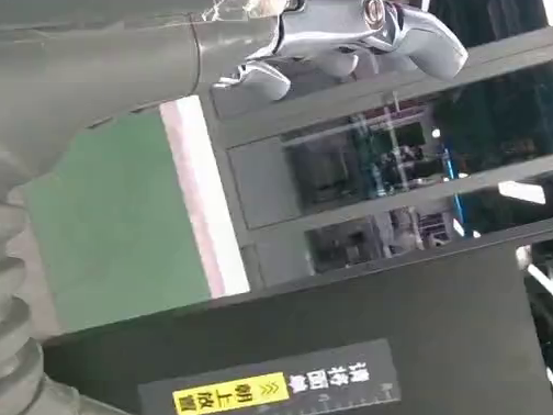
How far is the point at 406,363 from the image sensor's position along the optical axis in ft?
1.09

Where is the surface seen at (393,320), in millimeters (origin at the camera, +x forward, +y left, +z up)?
(334, -85, -81)

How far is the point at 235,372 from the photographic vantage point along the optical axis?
0.37m

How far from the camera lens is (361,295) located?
0.34 m

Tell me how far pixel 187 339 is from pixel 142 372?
4.9cm

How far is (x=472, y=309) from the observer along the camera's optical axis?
0.32 meters

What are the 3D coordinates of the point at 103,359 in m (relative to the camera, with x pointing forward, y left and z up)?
(0.409, 0.138, -0.123)

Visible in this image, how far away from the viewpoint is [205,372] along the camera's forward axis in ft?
1.25

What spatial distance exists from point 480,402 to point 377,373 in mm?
75

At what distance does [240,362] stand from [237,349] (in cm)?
1.1

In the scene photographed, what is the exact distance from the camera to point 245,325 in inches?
14.49

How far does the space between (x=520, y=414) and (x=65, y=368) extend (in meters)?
0.36

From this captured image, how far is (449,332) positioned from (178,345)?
0.685 ft

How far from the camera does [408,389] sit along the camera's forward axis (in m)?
0.34

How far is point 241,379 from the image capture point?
0.37 meters

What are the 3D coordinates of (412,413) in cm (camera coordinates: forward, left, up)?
(33.6, -9.9, -15.0)

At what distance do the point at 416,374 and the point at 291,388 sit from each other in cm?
9.5

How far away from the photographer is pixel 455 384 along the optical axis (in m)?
0.33
